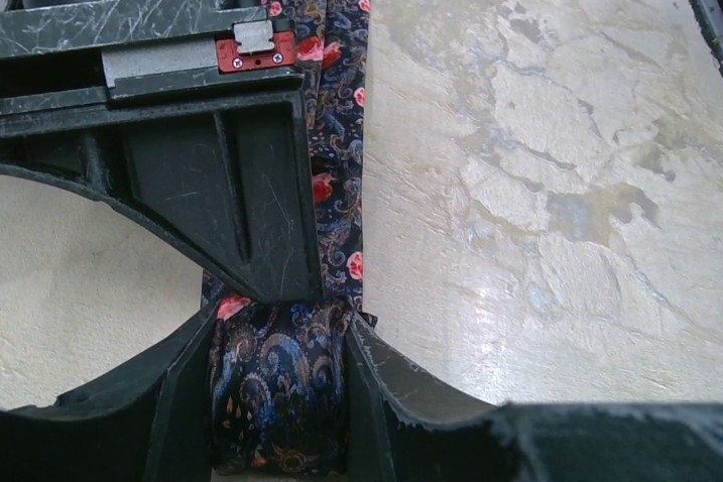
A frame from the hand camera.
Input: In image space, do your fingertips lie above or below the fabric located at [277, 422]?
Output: above
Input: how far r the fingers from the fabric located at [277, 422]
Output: 0.042 m
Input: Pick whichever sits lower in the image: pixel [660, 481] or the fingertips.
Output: pixel [660, 481]
